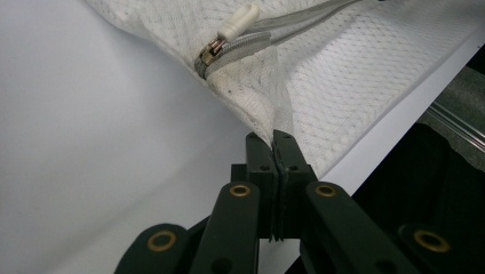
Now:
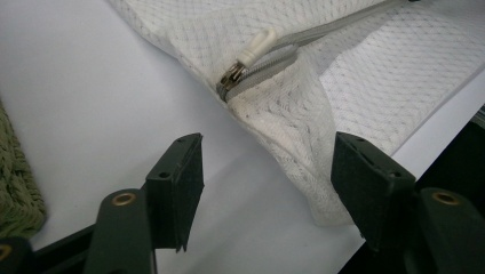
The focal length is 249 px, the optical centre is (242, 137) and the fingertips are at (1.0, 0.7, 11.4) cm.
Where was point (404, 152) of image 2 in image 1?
[353, 155]
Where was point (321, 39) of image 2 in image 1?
[286, 41]
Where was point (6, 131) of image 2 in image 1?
out of view
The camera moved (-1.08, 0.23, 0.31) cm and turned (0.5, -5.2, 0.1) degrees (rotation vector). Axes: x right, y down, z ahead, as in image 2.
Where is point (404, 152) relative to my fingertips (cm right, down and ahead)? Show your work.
Same point in image 1: (353, 155)
Lens distortion: small
Without the rotation = (353, 155) rotated by (-0.5, 5.2, -0.1) degrees = (381, 158)
Disparity in x = 381 - 404 = -23 px
Pixels from centre = 381 - 242 = 139 px
Depth = (focal length · move right - pixels from centre · move ahead) / disparity = (249 · (-1.08) - 139 · 0.31) / (-23) = (-268.92 - 43.09) / (-23) = -312.01 / (-23) = 13.6 cm
Right of the camera = (x - centre x) · depth / focal length = (404 - 242) · 13.6 / 249 = 8.8 cm
Down from the camera = (y - centre y) · depth / focal length = (152 - 137) · 13.6 / 249 = 0.8 cm
Offset = (right, down, depth) - fingertips = (8.8, 0.8, 13.6) - (1.0, 0.7, 11.4) = (7.8, 0.1, 2.2) cm
Would closing now pinch that exact spot? no
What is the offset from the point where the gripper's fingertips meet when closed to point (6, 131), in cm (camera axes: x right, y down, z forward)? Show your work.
Same point in image 1: out of view, so can't triangulate
Depth ≈ 12.6 cm
Right of the camera ≈ -12.1 cm
Down from the camera ≈ -0.3 cm
Offset = (right, down, depth) - fingertips = (-12.1, -0.3, 12.6) - (1.0, 0.7, 11.4) = (-13.1, -1.0, 1.2) cm
Would closing now pinch that exact spot? no
